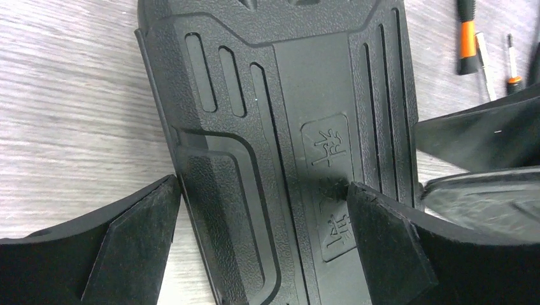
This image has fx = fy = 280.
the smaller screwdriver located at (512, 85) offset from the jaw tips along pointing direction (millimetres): 172
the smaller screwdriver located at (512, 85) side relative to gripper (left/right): right
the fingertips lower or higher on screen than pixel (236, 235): higher
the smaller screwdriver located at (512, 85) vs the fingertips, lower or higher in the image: higher
